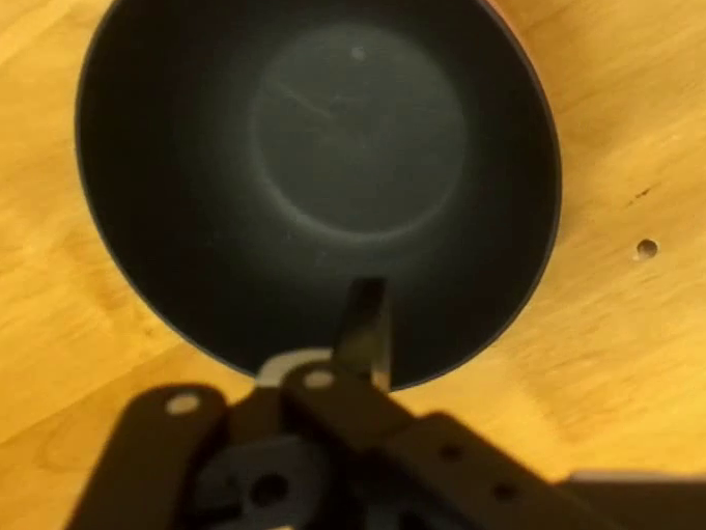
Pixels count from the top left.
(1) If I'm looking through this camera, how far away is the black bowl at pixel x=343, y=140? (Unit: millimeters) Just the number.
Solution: 340
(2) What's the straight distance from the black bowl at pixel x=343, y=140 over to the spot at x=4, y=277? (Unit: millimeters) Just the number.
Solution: 198
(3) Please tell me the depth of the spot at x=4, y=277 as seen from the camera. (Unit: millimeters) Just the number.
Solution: 416
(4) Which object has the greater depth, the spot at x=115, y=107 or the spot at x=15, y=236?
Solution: spot at x=15, y=236
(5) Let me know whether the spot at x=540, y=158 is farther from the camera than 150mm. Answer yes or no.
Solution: Yes.
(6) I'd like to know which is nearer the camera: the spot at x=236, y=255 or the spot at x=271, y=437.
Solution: spot at x=271, y=437
